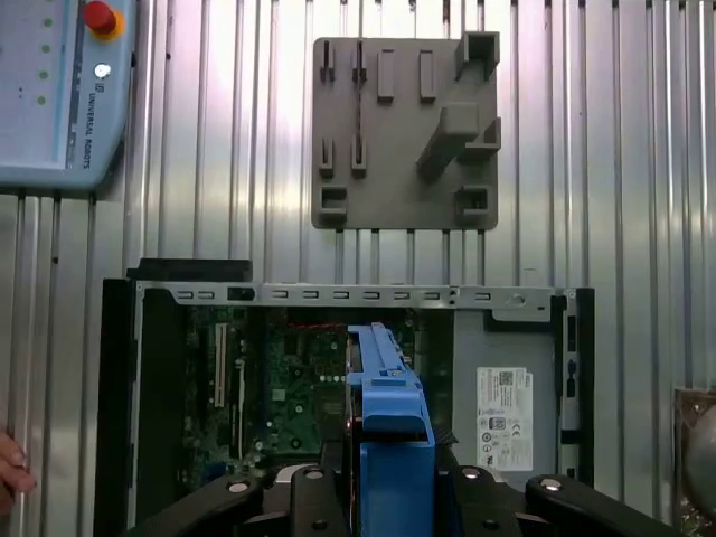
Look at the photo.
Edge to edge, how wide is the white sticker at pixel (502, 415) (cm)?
Roughly 4.3 cm.
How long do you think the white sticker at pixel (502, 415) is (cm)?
Roughly 7.8 cm.
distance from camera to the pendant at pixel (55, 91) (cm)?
Roughly 46.8 cm.
